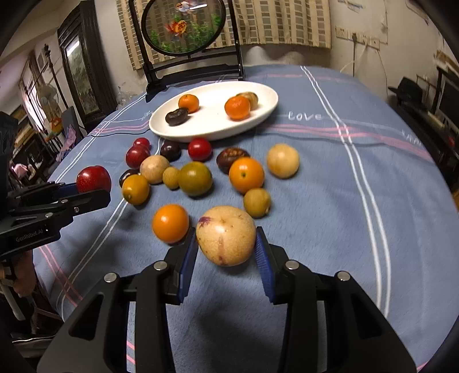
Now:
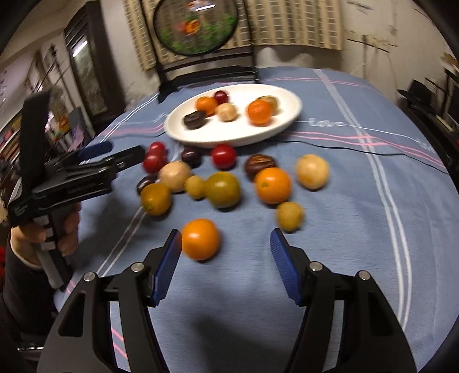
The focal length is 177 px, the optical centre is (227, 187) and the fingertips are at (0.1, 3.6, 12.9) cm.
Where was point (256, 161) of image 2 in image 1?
[230, 152]
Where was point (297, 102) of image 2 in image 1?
[276, 97]
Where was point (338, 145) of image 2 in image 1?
[315, 137]
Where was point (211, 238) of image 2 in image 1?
[180, 222]
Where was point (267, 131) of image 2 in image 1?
[241, 124]
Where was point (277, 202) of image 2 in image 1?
[245, 190]
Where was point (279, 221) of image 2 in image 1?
[245, 206]
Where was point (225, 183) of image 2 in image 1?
[195, 172]
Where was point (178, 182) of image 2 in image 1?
[156, 174]
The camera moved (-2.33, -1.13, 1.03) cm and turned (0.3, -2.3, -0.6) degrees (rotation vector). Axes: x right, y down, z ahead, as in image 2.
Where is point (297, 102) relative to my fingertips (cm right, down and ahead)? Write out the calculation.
Match in image 1: (276, 97)
Lens distortion: too large to triangulate
Depth by eye ≈ 27.1 cm
Right of the camera ≈ 12.6 cm
Down from the camera ≈ -15.3 cm
From the fingertips = (right, down, depth) - fingertips = (12.6, -15.3, 27.1) - (0.1, 3.6, 12.9) = (12.5, -18.9, 14.2) cm
Is that point where the fingertips would close? no
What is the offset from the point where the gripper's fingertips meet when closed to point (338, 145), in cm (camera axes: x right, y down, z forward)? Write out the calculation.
Match in image 1: (315, 137)
Lens distortion: too large to triangulate
Depth by eye ≈ 22.0 cm
Right of the camera ≈ 16.6 cm
Down from the camera ≈ -6.2 cm
From the fingertips = (right, down, depth) - fingertips = (16.6, -6.2, 22.0) - (0.1, 3.6, 12.9) = (16.5, -9.8, 9.1) cm
Is that point where the fingertips would close? no
